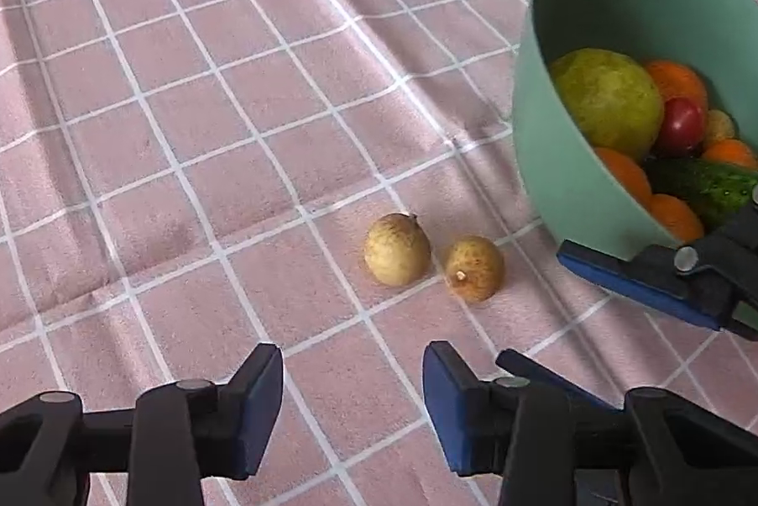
Prompt: If the small brown round fruit near (x=398, y=251) were slid straight toward the large green-yellow fruit near (x=608, y=92), would it move left or right across the image?
Response: right

Prompt: Would turning the camera left swing it toward or away from the large green-yellow fruit near (x=608, y=92)?
Response: away from

Prompt: A gripper sweeps horizontally across the image from the right edge to the left edge. Which does it pass first, the red cherry tomato near (x=682, y=118) or the small brown round fruit near (x=398, y=251)?
Response: the red cherry tomato

